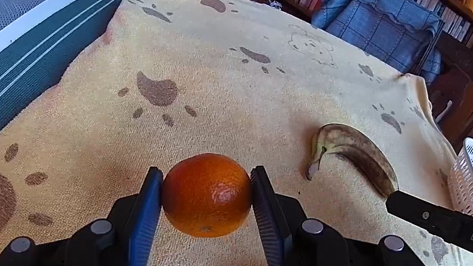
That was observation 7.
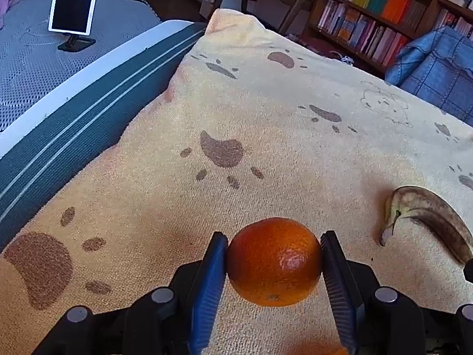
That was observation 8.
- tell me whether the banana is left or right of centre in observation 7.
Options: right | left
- right
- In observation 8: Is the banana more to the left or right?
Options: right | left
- right
